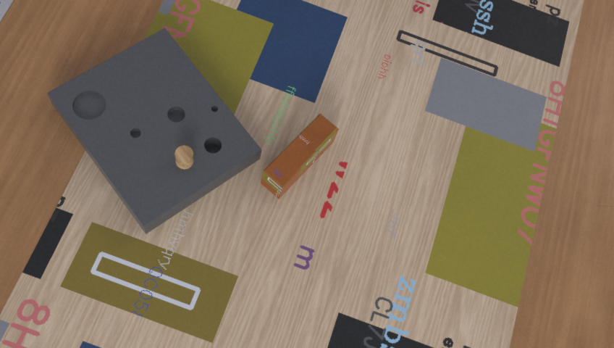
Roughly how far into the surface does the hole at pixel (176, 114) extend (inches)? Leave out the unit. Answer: 0.2
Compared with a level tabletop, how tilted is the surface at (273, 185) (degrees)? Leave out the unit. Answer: 90
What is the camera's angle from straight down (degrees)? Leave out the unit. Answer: 23
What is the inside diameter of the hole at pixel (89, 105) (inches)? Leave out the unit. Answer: 0.8
